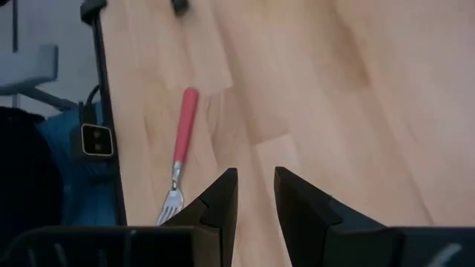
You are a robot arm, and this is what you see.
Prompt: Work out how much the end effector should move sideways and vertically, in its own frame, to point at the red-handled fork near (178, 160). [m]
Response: 0.081 m left and 0.079 m down

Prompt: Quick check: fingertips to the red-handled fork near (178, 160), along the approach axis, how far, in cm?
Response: 17.3 cm

